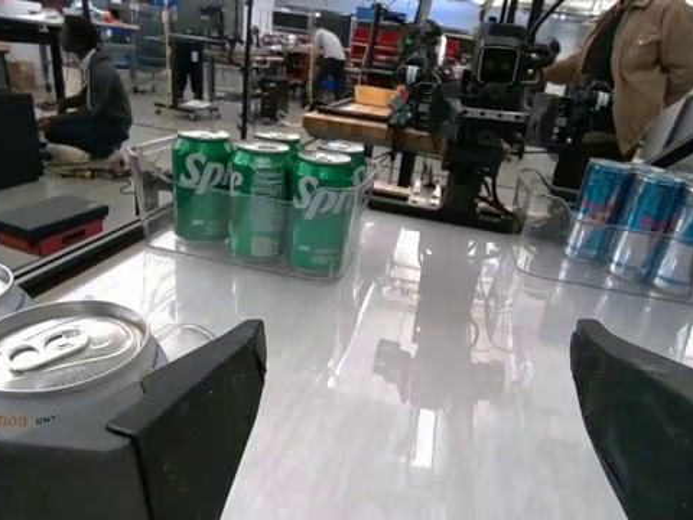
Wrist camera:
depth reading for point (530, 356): 42.2 cm
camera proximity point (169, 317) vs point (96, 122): point (169, 317)
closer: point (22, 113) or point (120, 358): point (120, 358)
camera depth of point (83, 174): 366.4 cm
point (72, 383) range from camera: 15.5 cm
